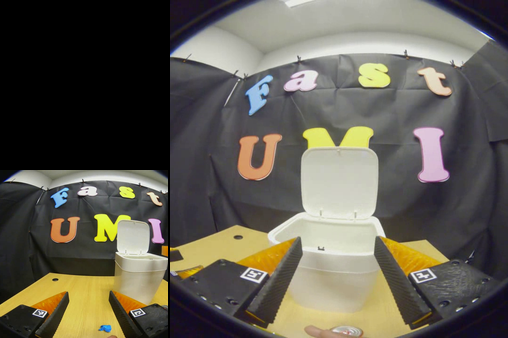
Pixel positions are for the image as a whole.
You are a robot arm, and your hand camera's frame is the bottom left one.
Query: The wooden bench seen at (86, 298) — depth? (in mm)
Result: The camera is 377 millimeters from the wooden bench seen at (86, 298).
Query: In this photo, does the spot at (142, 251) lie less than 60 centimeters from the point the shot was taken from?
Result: Yes.
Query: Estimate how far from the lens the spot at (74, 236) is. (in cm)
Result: The camera is 70.9 centimeters from the spot at (74, 236).
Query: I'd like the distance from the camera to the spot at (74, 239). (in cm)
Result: About 71.1 centimeters.
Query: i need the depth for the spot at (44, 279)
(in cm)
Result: The spot at (44, 279) sits about 60.5 centimeters away.
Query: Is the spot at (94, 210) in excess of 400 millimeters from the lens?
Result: Yes.
